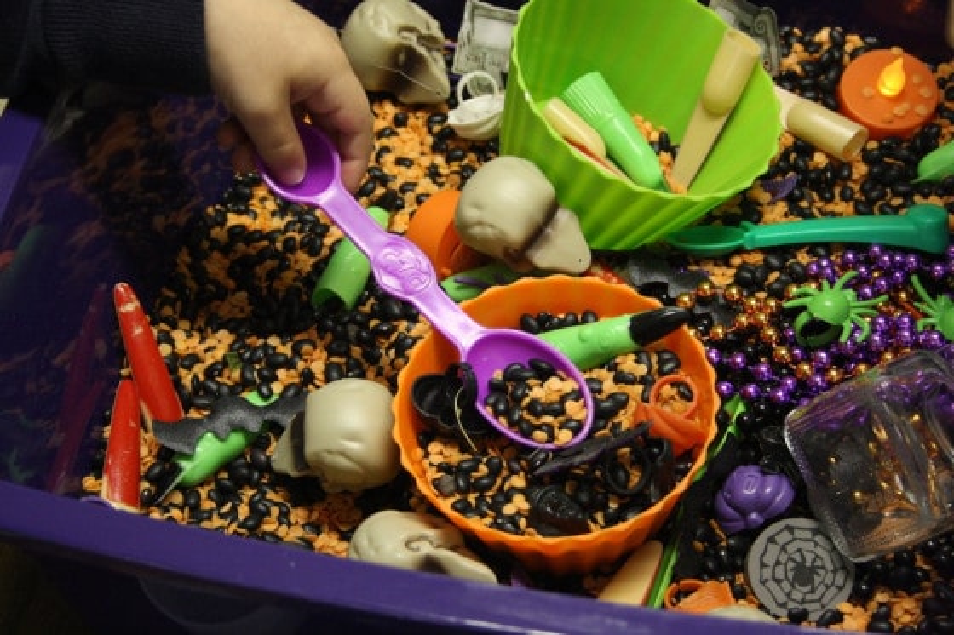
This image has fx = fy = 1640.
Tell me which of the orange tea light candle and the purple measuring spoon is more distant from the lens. The orange tea light candle.
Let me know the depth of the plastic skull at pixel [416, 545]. 48.6 cm.
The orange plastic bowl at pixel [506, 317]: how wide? 10.0 cm.
